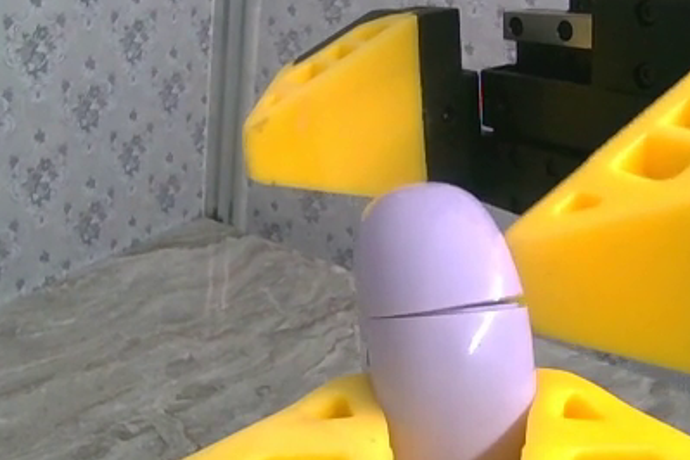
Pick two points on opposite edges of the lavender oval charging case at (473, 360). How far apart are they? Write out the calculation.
Real size ≈ 2.0 cm
Endpoints: (369, 373), (532, 353)
Apparent size = √((532 - 369)² + (373 - 353)²) = 164 px
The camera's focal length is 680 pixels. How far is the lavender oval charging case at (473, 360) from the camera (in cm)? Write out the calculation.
Depth = focal length × real size / apparent size = 680 × 2.0 / 164 = 8.3 cm
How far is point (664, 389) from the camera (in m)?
0.668
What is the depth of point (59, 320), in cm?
61.9
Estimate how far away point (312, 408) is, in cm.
7.8
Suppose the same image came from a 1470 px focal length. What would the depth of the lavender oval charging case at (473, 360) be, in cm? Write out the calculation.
Depth = focal length × real size / apparent size = 1470 × 2.0 / 164 = 17.9 cm
